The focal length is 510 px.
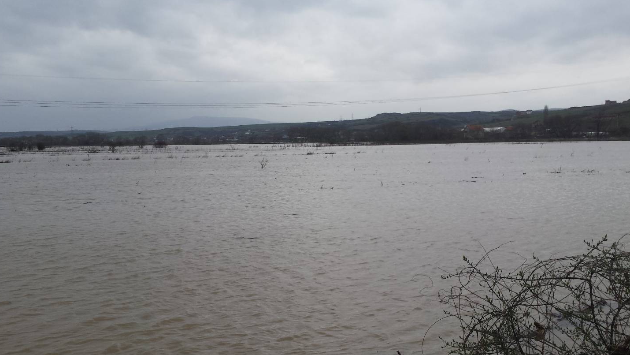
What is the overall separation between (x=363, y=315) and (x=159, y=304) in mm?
2918

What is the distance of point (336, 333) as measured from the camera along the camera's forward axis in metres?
6.20

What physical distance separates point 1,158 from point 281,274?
177ft

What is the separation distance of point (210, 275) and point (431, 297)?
12.2 feet

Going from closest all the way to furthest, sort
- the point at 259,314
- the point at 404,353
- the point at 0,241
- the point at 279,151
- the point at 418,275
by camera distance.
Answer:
the point at 404,353
the point at 259,314
the point at 418,275
the point at 0,241
the point at 279,151

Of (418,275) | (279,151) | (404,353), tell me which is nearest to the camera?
(404,353)

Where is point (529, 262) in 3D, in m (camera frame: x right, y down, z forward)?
(3.61, 1.43, 8.74)

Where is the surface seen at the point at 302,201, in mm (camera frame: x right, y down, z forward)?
(-446, 856, 18074)

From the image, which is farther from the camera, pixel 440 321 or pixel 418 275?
pixel 418 275

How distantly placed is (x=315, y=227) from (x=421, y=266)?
4.33 metres

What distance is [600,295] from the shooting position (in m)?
6.60

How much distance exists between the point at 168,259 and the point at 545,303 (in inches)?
301

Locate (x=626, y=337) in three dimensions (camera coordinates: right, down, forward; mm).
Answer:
(1936, 997, 3249)

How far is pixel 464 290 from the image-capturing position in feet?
25.3

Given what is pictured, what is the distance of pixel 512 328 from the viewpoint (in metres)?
3.48

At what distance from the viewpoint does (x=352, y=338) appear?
6045 millimetres

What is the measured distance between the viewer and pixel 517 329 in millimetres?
4066

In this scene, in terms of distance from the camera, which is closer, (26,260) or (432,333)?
(432,333)

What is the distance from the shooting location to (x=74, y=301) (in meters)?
7.22

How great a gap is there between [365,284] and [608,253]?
4546 millimetres

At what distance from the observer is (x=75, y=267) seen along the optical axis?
910 centimetres

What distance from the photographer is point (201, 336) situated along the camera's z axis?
6.13 meters
